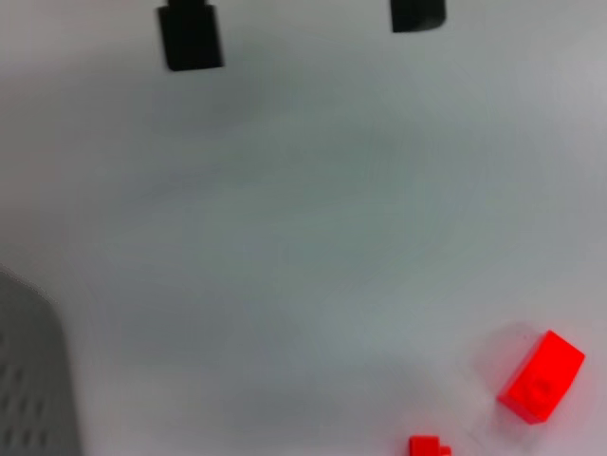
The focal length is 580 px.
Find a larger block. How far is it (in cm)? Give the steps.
Pixel: (541, 375)
Opposite edges: (516, 415), (569, 343)
Size in the image = √((569 - 516)² + (415 - 343)²) = 89 px
Real size ≈ 3.2 cm
Distance = focal length · real size / size in the image = 580 · 3.2 / 89 = 20.9 cm
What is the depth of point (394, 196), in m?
0.249
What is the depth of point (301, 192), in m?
0.255
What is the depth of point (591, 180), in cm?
24.2
